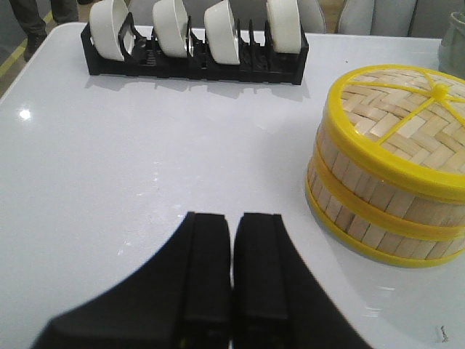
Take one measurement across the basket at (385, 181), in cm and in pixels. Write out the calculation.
Actual span ~ 24.4 cm
Opposite edges: (385, 65), (385, 262)
Apparent span = 262 - 65 = 197 px
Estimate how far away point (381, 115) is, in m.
0.373
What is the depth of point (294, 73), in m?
0.673
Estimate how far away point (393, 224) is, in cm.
37.5
